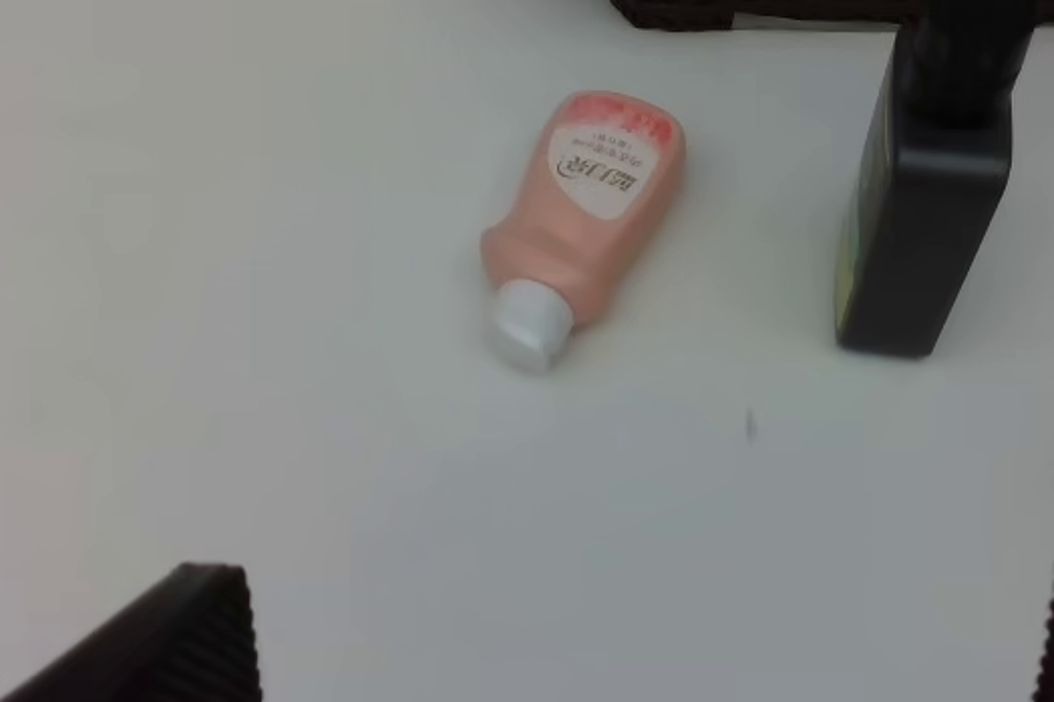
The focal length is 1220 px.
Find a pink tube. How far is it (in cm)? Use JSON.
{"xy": [584, 218], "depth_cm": 42.7}
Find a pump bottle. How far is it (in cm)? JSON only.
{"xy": [926, 202], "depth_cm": 35.6}
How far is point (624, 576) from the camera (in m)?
0.384
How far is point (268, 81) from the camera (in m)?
0.501
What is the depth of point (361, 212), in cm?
46.4
